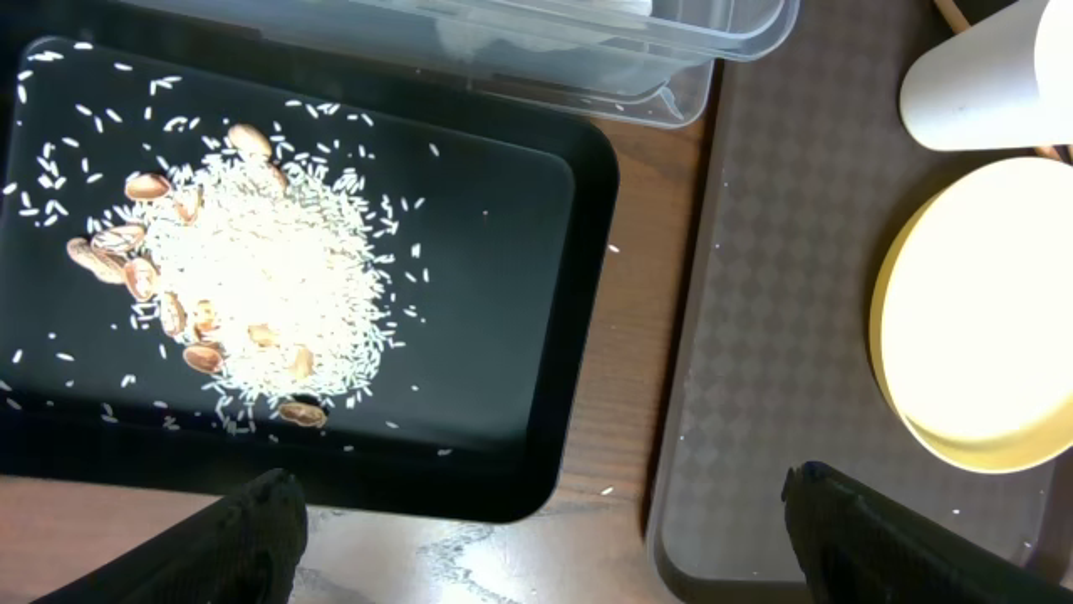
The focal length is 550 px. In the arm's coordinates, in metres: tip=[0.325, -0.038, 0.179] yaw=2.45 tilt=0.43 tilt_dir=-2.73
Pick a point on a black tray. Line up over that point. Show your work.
Black tray: pixel (463, 463)
Going straight down, the gripper lands at: (463, 342)
Error right in the picture ≈ 0.000 m
Error up in the picture ≈ -0.063 m
Picture right, in the arm's axes = (cos(yaw), sin(yaw)) = (cos(2.45), sin(2.45)) = (-0.770, 0.638)
Picture up, in the arm's axes = (-sin(yaw), cos(yaw)) = (-0.638, -0.770)
Move = error right × picture right + error up × picture up = 0.000 × (-0.770, 0.638) + (-0.063) × (-0.638, -0.770) = (0.040, 0.049) m
Goal = tip + move = (0.325, -0.038) + (0.040, 0.049) = (0.365, 0.011) m
Distance to move = √(0.040² + 0.049²) = 0.063 m
Lined up before the move (within 0.02 m)? 0.063 ≥ 0.02, so no
